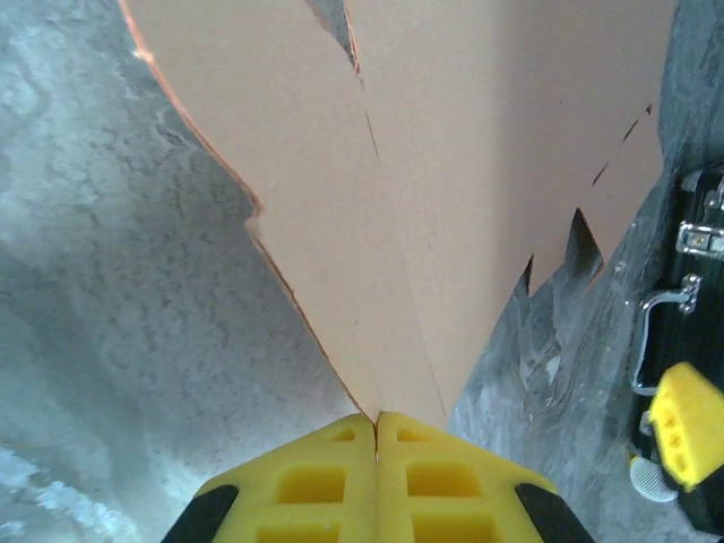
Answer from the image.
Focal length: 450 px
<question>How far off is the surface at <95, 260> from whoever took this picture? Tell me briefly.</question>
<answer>The surface at <95, 260> sits 113mm from the camera.</answer>
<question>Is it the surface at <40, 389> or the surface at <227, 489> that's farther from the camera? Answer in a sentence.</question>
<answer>Of the surface at <40, 389> and the surface at <227, 489>, the more remote from the camera is the surface at <40, 389>.</answer>
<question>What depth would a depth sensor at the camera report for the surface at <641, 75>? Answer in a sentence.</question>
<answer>In camera coordinates, the surface at <641, 75> has a depth of 283mm.</answer>
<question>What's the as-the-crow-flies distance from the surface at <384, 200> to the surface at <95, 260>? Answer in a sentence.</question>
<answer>The surface at <95, 260> lies at a distance from the surface at <384, 200> of about 90mm.</answer>
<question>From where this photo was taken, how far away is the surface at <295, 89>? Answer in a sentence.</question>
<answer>By my estimate, the surface at <295, 89> is 125mm from the camera.</answer>
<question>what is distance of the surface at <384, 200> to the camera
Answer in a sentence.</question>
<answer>The range from the camera to the surface at <384, 200> is 157mm.</answer>
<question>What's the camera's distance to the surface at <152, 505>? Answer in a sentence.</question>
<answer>The distance from the camera to the surface at <152, 505> comes out to 139mm.</answer>
